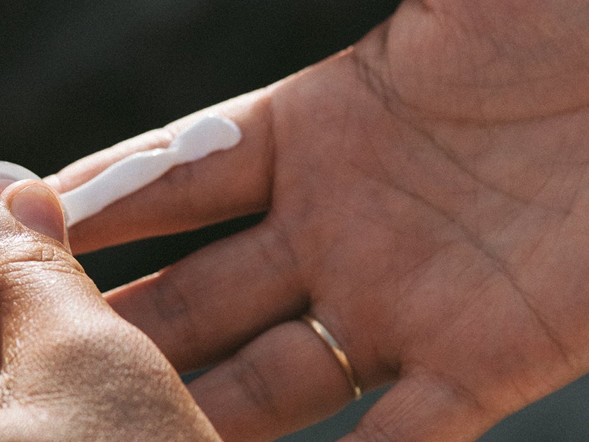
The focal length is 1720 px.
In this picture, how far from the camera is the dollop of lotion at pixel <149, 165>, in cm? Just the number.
34.1
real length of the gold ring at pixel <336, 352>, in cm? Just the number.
1.9
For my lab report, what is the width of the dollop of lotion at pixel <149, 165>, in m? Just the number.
0.006
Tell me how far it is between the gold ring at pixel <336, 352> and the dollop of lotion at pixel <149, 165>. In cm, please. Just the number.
5.2
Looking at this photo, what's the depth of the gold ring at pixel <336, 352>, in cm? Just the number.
34.1
